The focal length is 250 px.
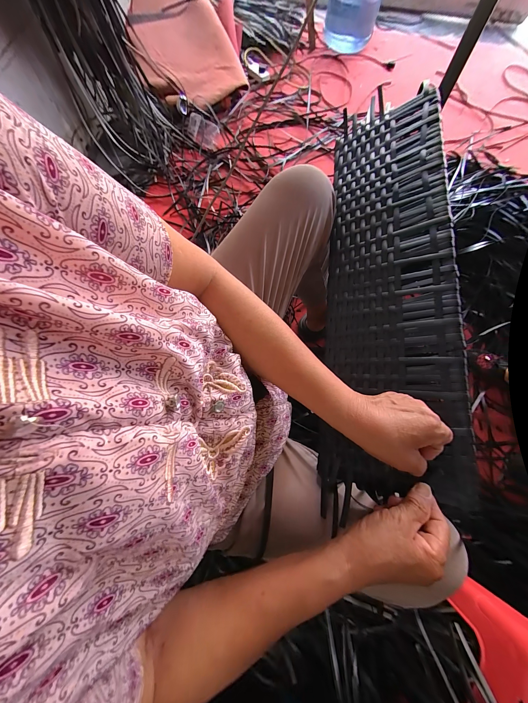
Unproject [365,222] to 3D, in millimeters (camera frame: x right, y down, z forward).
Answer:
(182, -232, 449)

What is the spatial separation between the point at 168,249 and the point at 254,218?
0.950 ft

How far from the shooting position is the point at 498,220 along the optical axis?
97.8cm

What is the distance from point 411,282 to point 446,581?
418 millimetres

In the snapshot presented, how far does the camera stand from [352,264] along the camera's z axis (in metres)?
0.44

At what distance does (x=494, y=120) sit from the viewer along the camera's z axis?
3.915 ft

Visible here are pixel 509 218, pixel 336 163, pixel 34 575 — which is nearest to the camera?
pixel 34 575

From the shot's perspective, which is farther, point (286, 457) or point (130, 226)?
point (286, 457)

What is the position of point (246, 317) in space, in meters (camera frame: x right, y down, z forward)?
(-0.018, -0.036, 0.260)

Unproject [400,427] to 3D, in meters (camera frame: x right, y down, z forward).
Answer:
(0.141, 0.079, 0.258)

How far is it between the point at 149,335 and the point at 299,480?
0.33 meters

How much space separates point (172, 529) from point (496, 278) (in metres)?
1.19

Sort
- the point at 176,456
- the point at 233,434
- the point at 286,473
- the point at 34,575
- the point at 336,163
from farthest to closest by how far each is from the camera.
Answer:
the point at 336,163 → the point at 286,473 → the point at 233,434 → the point at 176,456 → the point at 34,575

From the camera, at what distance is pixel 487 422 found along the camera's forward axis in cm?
79.0

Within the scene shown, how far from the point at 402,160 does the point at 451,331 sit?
1.099 ft

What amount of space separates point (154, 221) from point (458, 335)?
0.37m

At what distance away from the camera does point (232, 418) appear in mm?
241

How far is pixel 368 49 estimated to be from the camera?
4.214ft

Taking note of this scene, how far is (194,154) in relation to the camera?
3.611 ft

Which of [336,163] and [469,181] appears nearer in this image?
[336,163]

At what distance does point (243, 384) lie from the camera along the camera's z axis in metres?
0.25

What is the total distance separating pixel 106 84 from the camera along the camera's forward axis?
0.94 metres

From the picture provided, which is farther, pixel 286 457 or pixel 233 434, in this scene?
pixel 286 457
